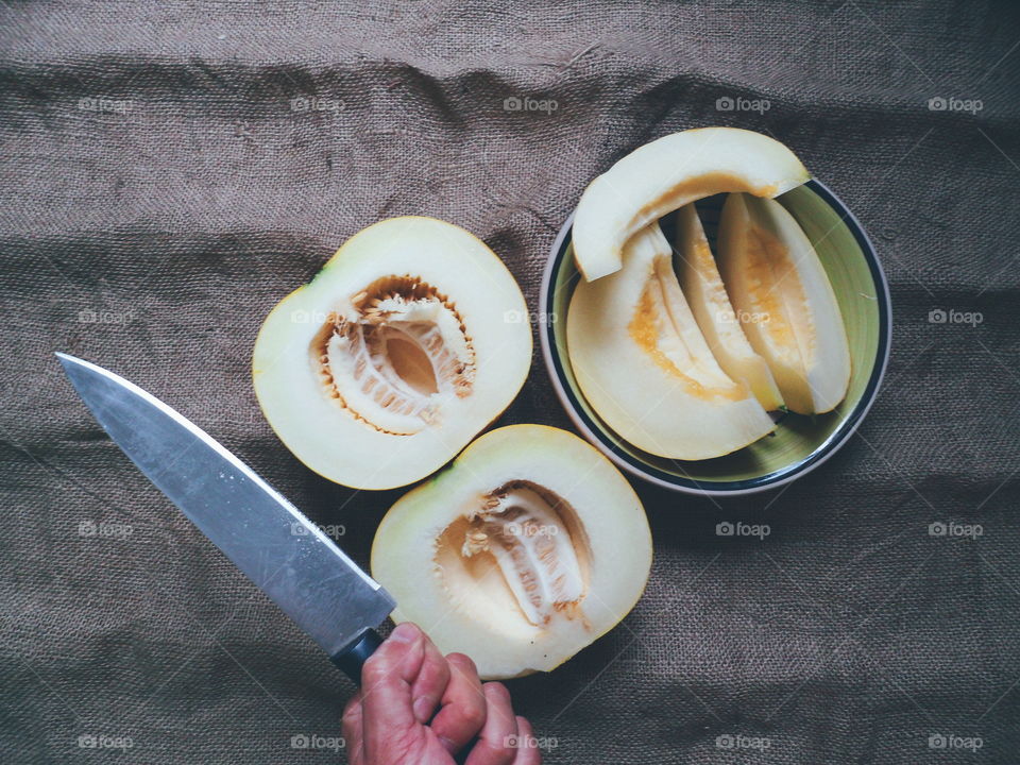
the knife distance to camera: 48 centimetres
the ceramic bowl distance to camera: 54 centimetres
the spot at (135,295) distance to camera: 56 centimetres
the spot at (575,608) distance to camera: 50 centimetres
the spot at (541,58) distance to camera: 57 centimetres
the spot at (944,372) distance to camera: 57 centimetres
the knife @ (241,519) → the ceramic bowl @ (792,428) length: 29 centimetres
